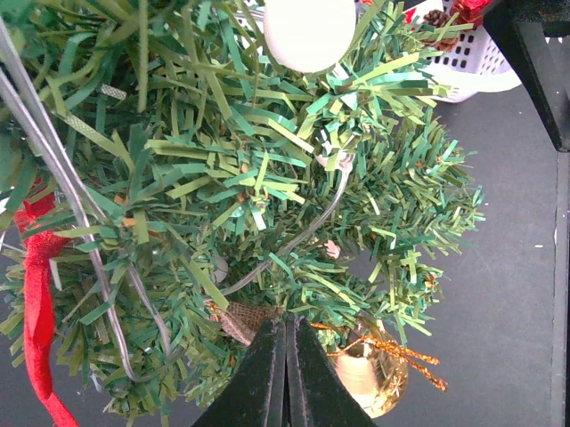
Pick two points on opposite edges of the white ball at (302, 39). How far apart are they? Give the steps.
Physical size: about 1.5 cm
Edge pixels: (265, 39), (352, 39)
Apparent size = 352 - 265 = 87 px
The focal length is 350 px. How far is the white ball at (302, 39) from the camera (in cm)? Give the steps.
Distance = focal length * physical size / apparent size = 350 * 1.5 / 87 = 6.0 cm
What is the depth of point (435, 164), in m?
0.14
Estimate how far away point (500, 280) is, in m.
0.35
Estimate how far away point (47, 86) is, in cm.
6.6
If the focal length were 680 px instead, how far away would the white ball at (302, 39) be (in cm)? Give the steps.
Distance = focal length * physical size / apparent size = 680 * 1.5 / 87 = 11.7 cm
